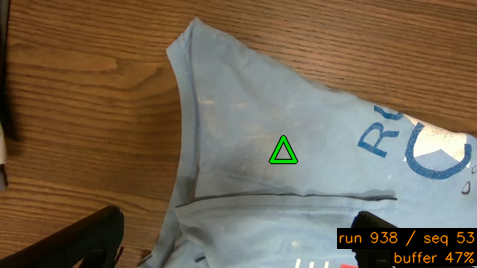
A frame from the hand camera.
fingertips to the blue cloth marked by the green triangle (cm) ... 13
